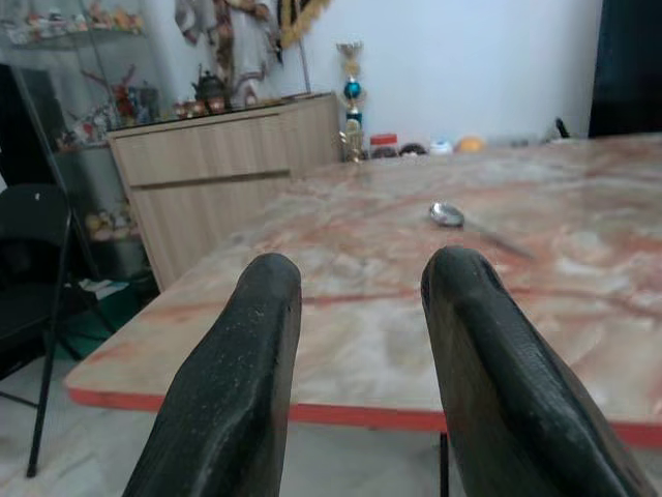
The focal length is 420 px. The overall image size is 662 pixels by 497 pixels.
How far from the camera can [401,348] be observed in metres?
0.34

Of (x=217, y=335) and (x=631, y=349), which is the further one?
(x=631, y=349)

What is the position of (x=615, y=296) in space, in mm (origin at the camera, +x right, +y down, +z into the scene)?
(245, 43, 365)

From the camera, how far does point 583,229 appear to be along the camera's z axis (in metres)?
0.51

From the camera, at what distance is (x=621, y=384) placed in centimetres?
27.4

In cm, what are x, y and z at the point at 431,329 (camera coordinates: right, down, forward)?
(2.3, 2.0, 10.2)

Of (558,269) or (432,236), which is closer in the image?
(558,269)

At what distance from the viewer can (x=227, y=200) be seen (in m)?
1.25

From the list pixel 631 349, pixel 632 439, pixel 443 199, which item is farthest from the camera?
pixel 443 199

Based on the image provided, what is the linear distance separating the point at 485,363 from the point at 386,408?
234 millimetres

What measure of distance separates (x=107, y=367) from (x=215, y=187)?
92.5 centimetres

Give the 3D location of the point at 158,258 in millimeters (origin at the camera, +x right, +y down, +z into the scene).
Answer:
(-589, 35, 1392)

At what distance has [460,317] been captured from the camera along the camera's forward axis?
0.08 m

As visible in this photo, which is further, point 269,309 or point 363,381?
point 363,381

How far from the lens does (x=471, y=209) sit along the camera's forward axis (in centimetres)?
63.0

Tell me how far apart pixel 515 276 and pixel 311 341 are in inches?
8.48

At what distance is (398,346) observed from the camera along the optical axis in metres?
0.34

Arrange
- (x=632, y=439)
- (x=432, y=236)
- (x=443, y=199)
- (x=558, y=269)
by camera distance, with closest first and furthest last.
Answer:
(x=632, y=439), (x=558, y=269), (x=432, y=236), (x=443, y=199)

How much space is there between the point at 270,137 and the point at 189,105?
285 mm

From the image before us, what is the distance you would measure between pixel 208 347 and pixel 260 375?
1.1 cm

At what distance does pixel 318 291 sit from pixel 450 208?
0.818ft

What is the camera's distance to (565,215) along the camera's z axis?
21.76 inches

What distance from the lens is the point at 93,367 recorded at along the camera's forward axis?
37.5 cm
